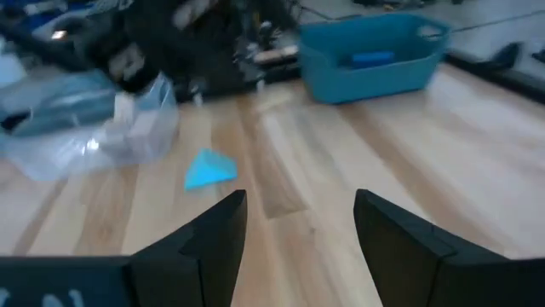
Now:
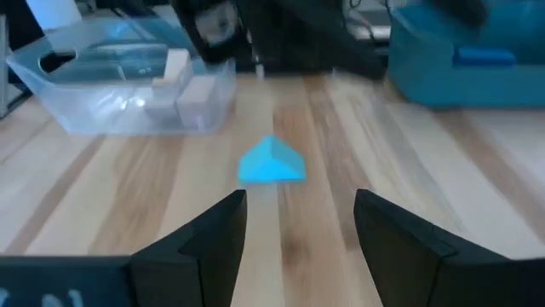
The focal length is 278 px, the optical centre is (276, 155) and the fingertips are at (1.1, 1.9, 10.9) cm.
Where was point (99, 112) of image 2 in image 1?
[60, 158]
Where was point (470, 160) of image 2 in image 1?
[362, 140]
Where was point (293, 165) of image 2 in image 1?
[227, 169]
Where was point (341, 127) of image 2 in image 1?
[266, 132]
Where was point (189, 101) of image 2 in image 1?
[137, 134]
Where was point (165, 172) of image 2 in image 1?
[124, 195]
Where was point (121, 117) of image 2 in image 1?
[81, 159]
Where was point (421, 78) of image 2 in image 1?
[323, 83]
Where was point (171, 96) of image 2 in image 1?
[121, 133]
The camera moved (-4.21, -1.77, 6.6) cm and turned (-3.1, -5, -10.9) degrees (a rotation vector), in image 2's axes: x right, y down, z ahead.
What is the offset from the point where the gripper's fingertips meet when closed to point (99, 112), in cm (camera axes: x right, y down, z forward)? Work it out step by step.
Match in image 1: (60, 158)
Lens distortion: small
Without the rotation = (60, 158) rotated by (3.1, 5, 10.9) degrees = (100, 107)
Shift in y = 107 - 112 = -5 px, too small to triangulate
Estimated depth ≈ 28.2 cm
Right of the camera ≈ -18.2 cm
Down from the camera ≈ -4.5 cm
From the fingertips = (right, down, depth) - fingertips = (-18.2, -4.5, 28.2) - (1.1, 1.9, 10.9) = (-19.3, -6.4, 17.3) cm
Between the fingers? no
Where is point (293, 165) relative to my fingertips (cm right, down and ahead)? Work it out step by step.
Match in image 1: (227, 169)
Lens distortion: small
Without the rotation = (227, 169) rotated by (3.1, 5, 10.9) degrees = (251, 147)
Shift in x = 251 - 293 = -42 px
Pixels from centre = 251 - 276 = -25 px
Depth = (focal length · move right - pixels from centre · move ahead) / shift = (278 · (-4.21) - (-25) · 6.6) / (-42) = (-1170.38 - (-165)) / (-42) = -1005.38 / (-42) = 23.9 cm
Right of the camera = (x - centre x) · depth / focal length = (293 - 276) · 23.9 / 278 = 1.5 cm
Down from the camera = (y - centre y) · depth / focal length = (165 - 155) · 23.9 / 278 = 0.9 cm
From the fingertips = (right, down, depth) - fingertips = (1.5, 0.9, 23.9) - (1.1, 1.9, 10.9) = (0.4, -1.0, 13.0) cm
Between the fingers? no
